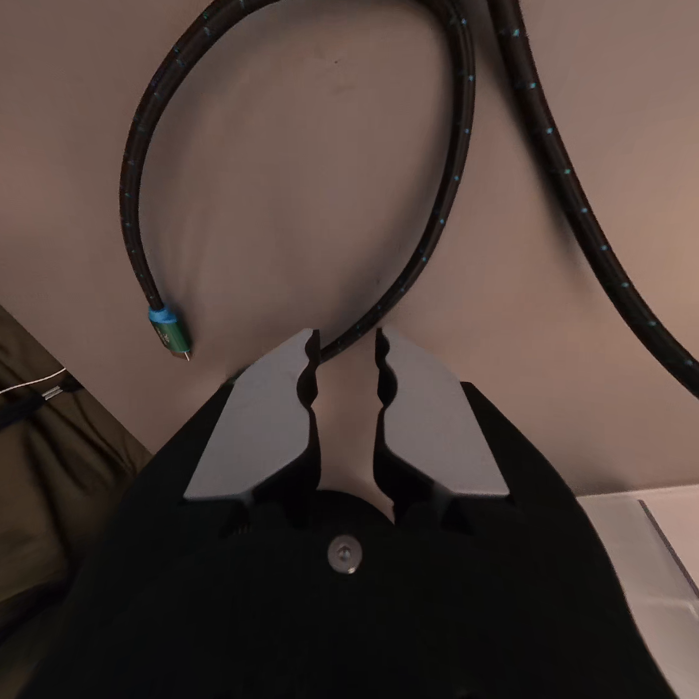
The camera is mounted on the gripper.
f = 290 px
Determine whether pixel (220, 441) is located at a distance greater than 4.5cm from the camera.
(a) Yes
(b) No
a
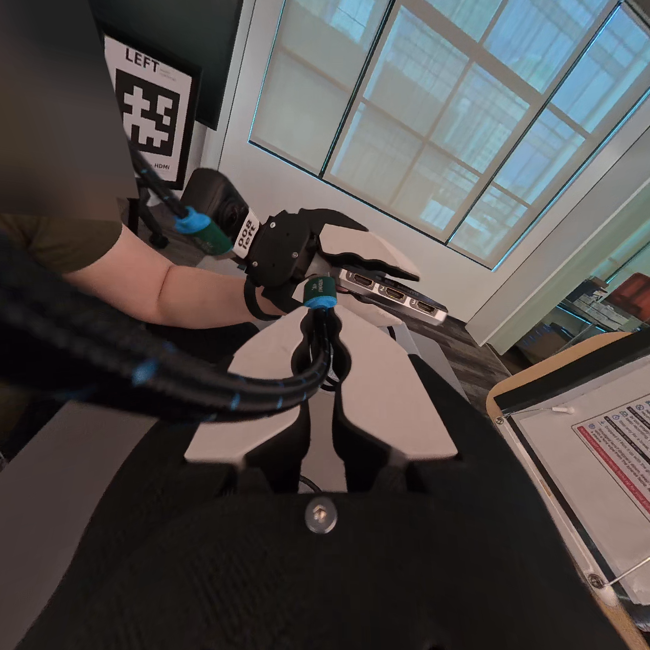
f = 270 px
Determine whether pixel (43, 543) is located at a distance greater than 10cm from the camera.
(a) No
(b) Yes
b
